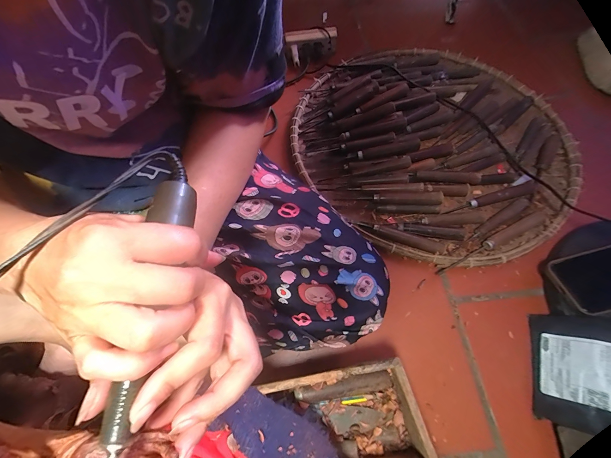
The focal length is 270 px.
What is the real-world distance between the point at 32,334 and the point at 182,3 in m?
0.337

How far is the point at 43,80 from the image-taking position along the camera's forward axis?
0.159 m

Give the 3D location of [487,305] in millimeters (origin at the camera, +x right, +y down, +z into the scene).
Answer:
(268, 113, 401)

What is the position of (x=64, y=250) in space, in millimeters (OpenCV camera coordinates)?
(-119, 10, 134)

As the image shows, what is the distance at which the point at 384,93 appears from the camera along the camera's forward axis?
1.901 feet

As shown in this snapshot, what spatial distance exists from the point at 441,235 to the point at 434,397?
229mm

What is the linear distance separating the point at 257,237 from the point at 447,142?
0.438 metres

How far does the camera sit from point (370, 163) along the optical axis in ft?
1.636

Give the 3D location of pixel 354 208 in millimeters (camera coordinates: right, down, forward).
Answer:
(88, -36, 487)

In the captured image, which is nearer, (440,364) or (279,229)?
(279,229)

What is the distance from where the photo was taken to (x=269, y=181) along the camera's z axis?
0.330 m

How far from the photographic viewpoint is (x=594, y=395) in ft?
0.965

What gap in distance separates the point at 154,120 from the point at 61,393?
12.76 inches

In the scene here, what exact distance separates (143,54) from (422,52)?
635mm

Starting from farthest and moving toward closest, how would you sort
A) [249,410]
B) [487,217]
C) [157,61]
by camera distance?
[487,217] → [249,410] → [157,61]

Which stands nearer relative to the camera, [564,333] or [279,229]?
[279,229]

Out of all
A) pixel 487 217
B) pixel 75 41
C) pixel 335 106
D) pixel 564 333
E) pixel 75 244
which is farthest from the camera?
pixel 335 106

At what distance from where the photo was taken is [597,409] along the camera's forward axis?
0.948 ft

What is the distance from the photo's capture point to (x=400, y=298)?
0.411 meters

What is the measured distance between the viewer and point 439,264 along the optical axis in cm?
42.0

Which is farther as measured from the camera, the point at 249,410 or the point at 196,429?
the point at 249,410

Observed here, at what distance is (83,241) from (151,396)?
83 mm

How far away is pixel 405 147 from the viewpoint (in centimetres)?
49.5
